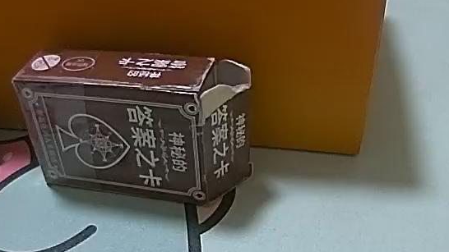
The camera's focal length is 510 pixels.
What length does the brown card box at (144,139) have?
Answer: About 77mm.
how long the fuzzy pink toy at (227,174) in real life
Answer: No fuzzy pink toy in view.
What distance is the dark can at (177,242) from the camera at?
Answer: Not found.
